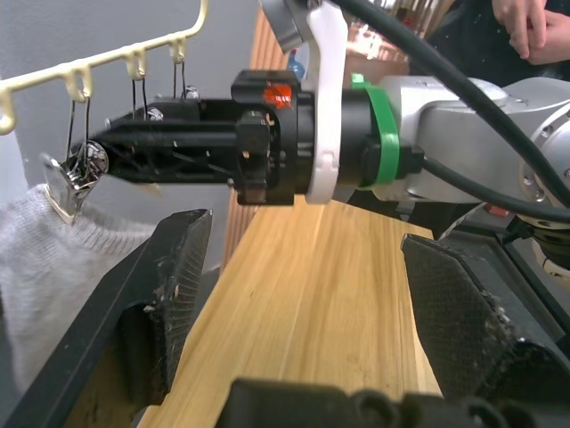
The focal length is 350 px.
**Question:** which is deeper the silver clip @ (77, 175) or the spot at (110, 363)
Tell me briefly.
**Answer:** It's the silver clip @ (77, 175).

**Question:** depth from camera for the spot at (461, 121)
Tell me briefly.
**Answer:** About 14.9 centimeters from the camera.

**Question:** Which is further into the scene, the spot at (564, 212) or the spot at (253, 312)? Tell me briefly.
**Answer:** I think the spot at (253, 312).

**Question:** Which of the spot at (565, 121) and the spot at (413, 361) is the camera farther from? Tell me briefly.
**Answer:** Farther: the spot at (413, 361)

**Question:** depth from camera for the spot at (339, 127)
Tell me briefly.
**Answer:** It's roughly 14.0 centimeters from the lens.

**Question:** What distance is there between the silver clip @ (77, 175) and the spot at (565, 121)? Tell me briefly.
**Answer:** My estimate is 19.8 centimeters.

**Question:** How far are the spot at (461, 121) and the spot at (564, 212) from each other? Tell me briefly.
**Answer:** They're about 5.6 centimeters apart.

